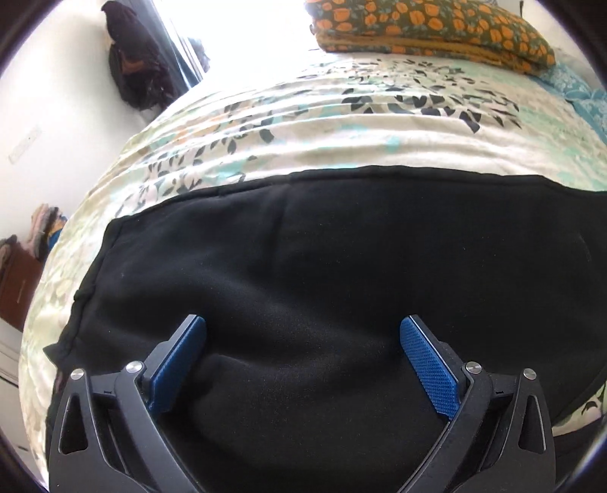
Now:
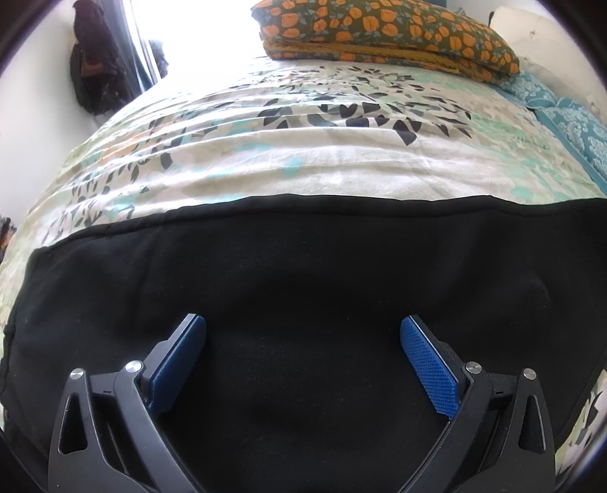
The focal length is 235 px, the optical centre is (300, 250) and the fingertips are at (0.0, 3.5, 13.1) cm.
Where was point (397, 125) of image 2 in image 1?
[462, 116]
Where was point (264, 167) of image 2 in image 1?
[369, 142]
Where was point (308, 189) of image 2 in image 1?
[409, 162]
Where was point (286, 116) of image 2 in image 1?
[370, 104]
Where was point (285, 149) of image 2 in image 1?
[381, 130]
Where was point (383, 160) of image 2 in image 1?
[461, 143]
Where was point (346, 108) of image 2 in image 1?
[417, 99]
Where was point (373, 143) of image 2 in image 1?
[448, 130]
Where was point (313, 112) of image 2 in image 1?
[391, 102]
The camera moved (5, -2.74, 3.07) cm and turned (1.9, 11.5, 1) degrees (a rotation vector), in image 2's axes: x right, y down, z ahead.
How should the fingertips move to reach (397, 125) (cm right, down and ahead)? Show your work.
Same point in image 1: (462, 116)
Lens distortion: too large to triangulate
Depth: about 22.8 cm
Right of the camera: about 11.3 cm
Down from the camera: about -14.6 cm
From the fingertips = (right, down, depth) - fingertips = (11.3, -14.6, 22.8) - (0.0, 3.5, 13.1) = (11.3, -18.1, 9.7) cm
Between the fingers? no
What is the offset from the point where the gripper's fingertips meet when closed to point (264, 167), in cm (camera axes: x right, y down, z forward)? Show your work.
Same point in image 1: (369, 142)
Lens distortion: too large to triangulate
Depth: about 17.6 cm
Right of the camera: about -2.9 cm
Down from the camera: about -6.6 cm
From the fingertips = (right, down, depth) - fingertips = (-2.9, -6.6, 17.6) - (0.0, 3.5, 13.1) = (-2.9, -10.1, 4.5) cm
Between the fingers? no
